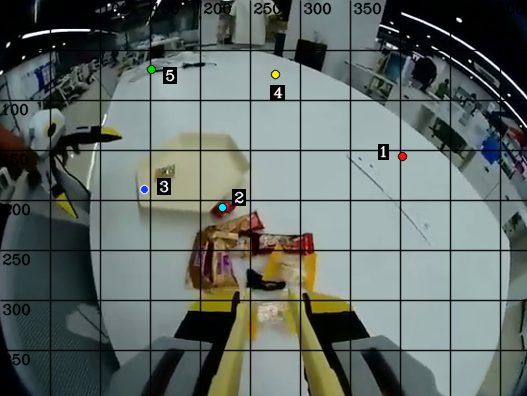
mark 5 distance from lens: 91.0 cm
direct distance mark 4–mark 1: 72.2 cm
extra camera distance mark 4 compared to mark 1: 36.7 cm
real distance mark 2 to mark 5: 122.2 cm
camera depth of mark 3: 30.5 cm
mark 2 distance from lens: 29.6 cm
